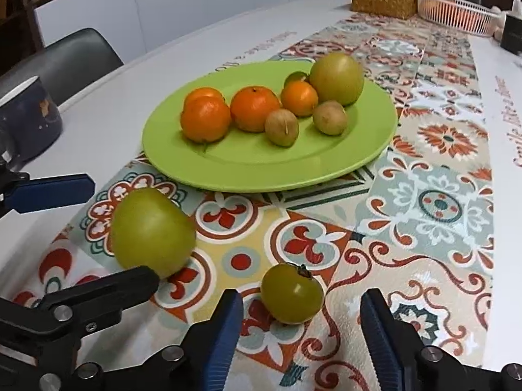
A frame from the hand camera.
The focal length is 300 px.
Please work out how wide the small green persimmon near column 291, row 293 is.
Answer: Around 29mm.
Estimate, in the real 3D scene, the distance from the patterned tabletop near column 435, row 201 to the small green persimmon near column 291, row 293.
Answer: Around 124mm.
